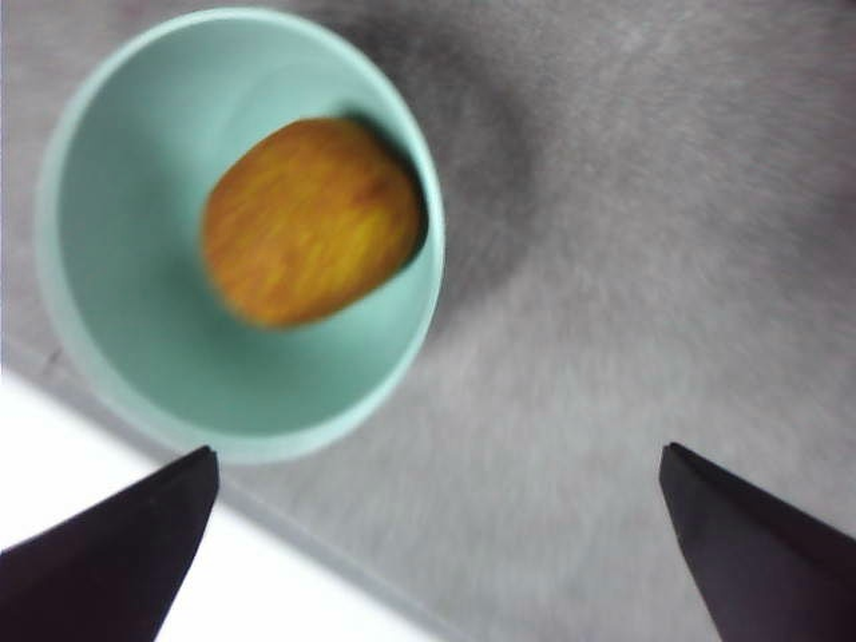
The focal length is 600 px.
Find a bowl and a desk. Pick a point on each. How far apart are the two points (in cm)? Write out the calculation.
Bowl: at (134, 268), depth: about 19.8 cm
Desk: at (642, 268), depth: about 19.9 cm
Difference in the image plane: about 16.6 cm
Depth difference = 19.9 - 19.8 = 0.1 cm
Straight-line distance = sqrt(difference in the image plane^2 + depth difference^2) = sqrt(16.6^2 + 0.1^2) = 16.6 cm
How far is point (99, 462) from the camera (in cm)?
26.1
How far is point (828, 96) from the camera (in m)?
0.18
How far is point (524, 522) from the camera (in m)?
0.22
